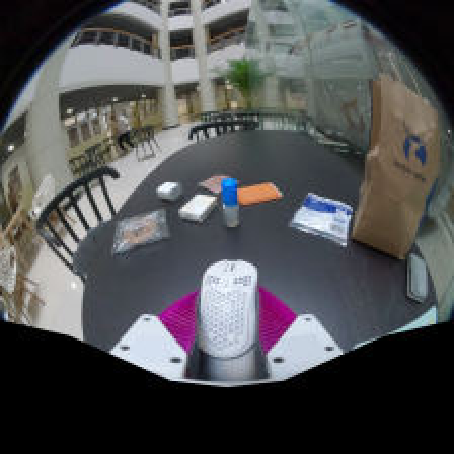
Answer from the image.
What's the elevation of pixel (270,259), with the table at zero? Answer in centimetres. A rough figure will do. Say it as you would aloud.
Zero centimetres.

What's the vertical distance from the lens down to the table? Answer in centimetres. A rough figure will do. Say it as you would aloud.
Nineteen centimetres.

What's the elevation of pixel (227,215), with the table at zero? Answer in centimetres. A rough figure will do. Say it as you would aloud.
Two centimetres.

